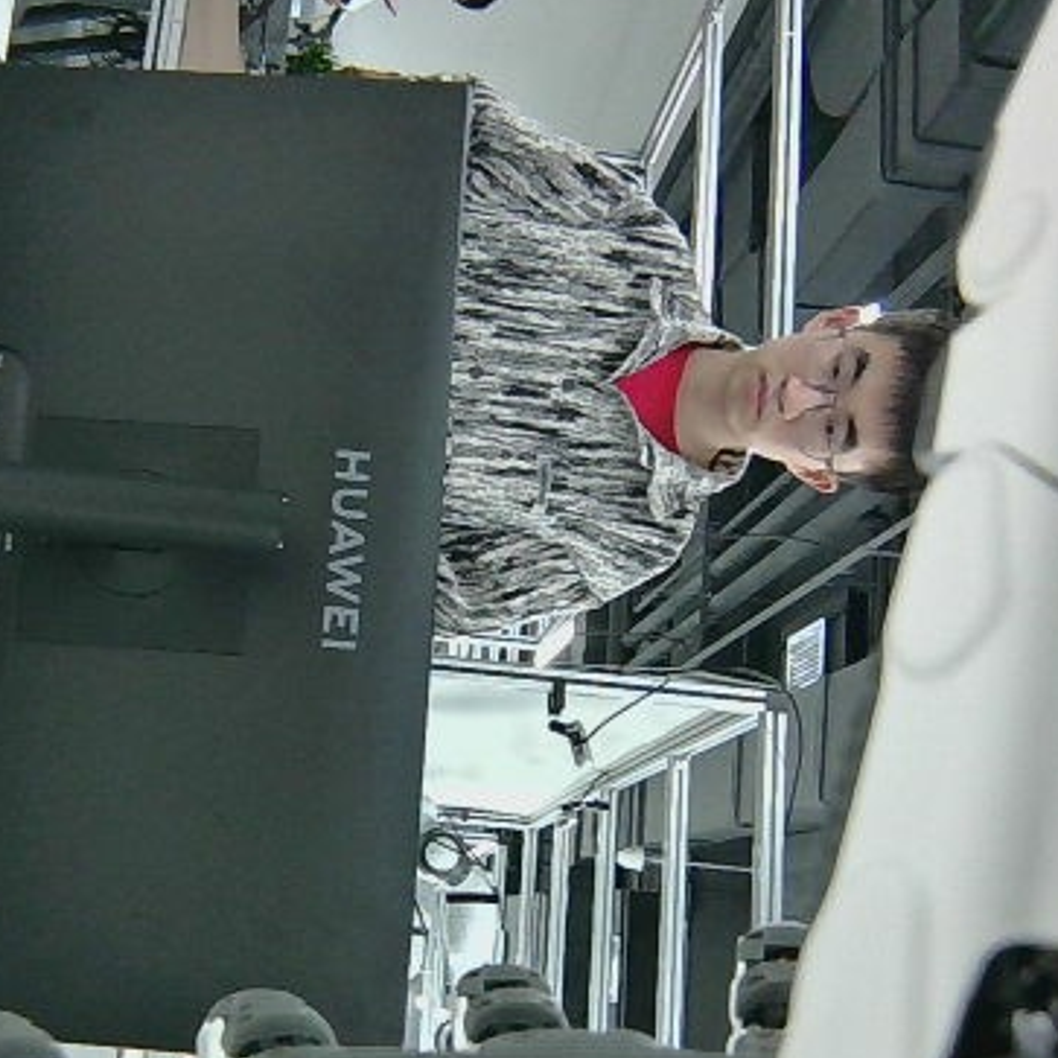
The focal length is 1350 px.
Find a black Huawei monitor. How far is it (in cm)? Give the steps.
Pixel: (123, 791)
Edge pixels: (103, 1041), (170, 75)
Apparent size = √((170 − 103)² + (1041 − 75)²) = 968 px
Physical size ≈ 52.0 cm
Depth = focal length × physical size / apparent size = 1350 × 52.0 / 968 = 72.5 cm
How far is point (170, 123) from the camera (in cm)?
73.9
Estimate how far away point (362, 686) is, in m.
0.699
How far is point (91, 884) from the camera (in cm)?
69.6
